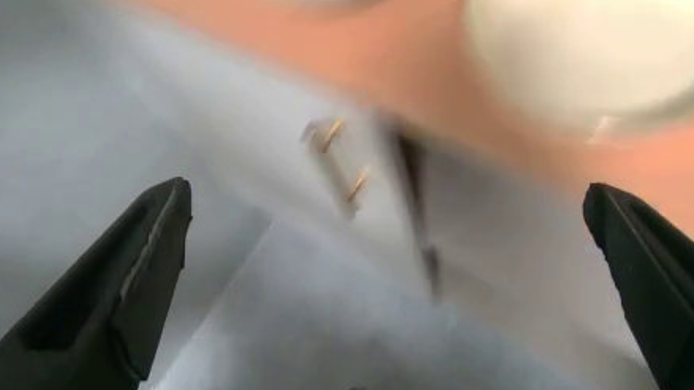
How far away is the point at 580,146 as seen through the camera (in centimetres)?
26.1

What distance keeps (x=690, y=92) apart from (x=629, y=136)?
0.039m

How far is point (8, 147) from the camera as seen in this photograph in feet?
2.033

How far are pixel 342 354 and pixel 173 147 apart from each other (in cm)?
51.5

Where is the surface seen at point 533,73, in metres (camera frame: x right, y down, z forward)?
(0.103, -0.066, 0.285)

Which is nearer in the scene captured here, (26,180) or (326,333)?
(26,180)

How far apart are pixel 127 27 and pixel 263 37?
0.245 meters

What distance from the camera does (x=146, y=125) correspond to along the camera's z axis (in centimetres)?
75.6

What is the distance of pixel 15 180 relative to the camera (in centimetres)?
64.3

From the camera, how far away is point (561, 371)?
35.06 inches

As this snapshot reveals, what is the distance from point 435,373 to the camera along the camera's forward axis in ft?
3.141

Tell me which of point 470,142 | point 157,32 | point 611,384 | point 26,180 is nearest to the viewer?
point 470,142

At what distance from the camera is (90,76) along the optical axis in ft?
2.155

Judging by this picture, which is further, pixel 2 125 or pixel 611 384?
pixel 611 384

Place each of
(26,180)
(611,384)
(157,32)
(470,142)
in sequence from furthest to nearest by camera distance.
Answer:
1. (611,384)
2. (26,180)
3. (157,32)
4. (470,142)

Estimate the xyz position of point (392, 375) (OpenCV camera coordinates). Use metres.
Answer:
(0.089, 0.344, 0.981)

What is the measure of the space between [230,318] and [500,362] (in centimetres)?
57.0

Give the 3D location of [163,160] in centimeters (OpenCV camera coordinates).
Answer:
(-28.1, -5.3, 80.9)

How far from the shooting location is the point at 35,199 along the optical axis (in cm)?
67.6

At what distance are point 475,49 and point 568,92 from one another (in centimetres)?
5.5

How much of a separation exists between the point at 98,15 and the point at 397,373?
76.9cm

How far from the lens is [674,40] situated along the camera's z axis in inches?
10.79

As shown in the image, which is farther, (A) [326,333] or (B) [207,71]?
(A) [326,333]
